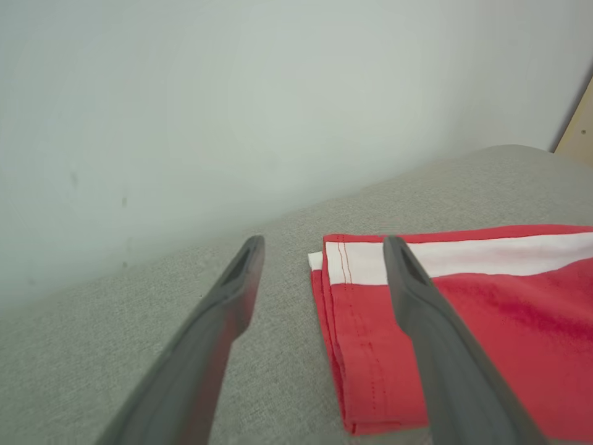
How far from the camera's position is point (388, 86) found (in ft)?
1.413

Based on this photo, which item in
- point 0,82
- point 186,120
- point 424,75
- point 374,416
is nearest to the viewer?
point 374,416

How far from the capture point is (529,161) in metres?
0.451

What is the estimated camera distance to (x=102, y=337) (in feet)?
0.584

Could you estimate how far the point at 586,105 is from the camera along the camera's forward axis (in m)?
0.719

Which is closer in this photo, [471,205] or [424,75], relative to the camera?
[471,205]

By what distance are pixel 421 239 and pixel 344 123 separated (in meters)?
0.223

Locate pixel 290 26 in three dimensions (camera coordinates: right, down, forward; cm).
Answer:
(-0.6, -20.6, 32.0)

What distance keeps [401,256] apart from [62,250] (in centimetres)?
34.6

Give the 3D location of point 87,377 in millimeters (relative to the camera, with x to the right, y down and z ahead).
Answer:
(-111, 82, 159)

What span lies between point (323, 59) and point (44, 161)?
30.0cm

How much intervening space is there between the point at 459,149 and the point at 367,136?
265 mm

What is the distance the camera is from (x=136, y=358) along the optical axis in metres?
0.167

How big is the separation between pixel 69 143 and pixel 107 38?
9.4 centimetres

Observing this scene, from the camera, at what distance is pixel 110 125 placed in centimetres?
28.1

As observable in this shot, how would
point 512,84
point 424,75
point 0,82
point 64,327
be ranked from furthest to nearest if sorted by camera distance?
point 512,84 → point 424,75 → point 0,82 → point 64,327

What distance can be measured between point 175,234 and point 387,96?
352 millimetres

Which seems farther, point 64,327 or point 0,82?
point 0,82

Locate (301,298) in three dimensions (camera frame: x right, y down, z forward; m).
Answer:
(0.004, 0.053, 0.205)

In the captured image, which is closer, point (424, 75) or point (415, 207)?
point (415, 207)

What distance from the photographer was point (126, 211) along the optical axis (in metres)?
0.325

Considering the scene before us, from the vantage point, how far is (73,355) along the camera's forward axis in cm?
16.8

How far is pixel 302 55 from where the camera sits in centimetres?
34.3
